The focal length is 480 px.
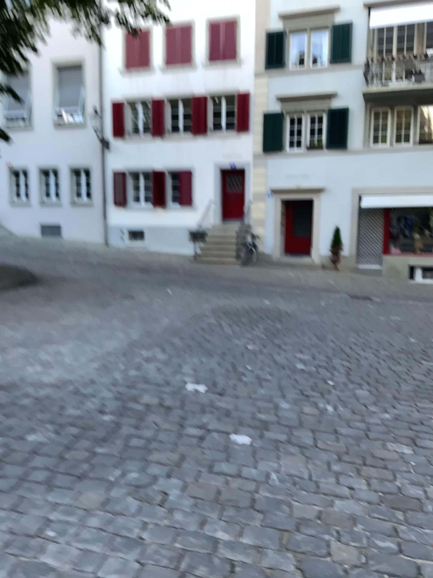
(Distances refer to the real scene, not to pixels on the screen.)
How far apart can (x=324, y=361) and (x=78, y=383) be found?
2.39m

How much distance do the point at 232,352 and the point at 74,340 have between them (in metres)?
1.60

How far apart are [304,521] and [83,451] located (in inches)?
48.0

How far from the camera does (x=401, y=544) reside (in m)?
2.01

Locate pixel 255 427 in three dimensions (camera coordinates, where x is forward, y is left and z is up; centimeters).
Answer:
(309, -25, -92)

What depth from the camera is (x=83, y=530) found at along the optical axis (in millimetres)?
1956

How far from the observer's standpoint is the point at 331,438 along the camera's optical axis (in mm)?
3000

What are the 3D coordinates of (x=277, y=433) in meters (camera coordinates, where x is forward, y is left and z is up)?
(3.01, -0.38, -0.94)

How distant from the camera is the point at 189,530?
2.01m

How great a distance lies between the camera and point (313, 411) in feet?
11.2

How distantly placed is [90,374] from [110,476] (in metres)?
1.60

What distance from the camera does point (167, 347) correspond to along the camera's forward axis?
491cm

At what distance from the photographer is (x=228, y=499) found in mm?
2254

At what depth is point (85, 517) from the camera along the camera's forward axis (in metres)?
2.05

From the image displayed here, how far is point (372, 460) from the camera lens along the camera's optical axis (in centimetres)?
274

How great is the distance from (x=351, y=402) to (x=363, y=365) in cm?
110

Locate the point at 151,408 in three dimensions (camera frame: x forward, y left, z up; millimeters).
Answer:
(3287, 438, -854)
